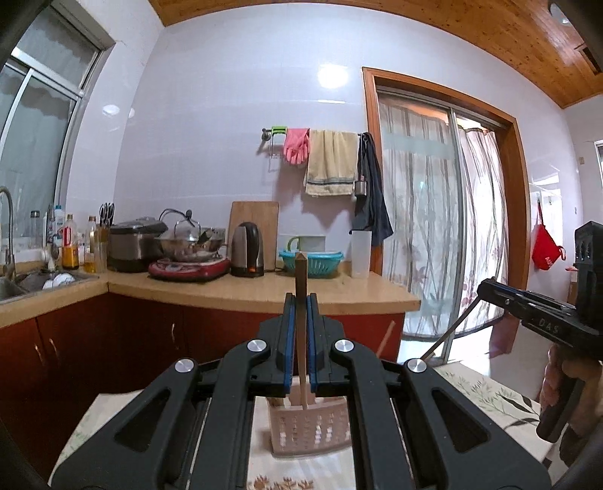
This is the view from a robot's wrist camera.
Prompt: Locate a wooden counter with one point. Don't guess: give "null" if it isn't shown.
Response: x=263, y=290

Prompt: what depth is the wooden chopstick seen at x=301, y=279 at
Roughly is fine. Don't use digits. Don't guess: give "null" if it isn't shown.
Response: twelve centimetres

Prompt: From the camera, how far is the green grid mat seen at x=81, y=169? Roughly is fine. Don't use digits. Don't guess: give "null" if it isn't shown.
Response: null

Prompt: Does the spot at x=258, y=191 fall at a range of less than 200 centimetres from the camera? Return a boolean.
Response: true

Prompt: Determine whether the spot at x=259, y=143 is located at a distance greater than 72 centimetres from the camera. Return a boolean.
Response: true

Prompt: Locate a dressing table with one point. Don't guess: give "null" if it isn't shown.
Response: null

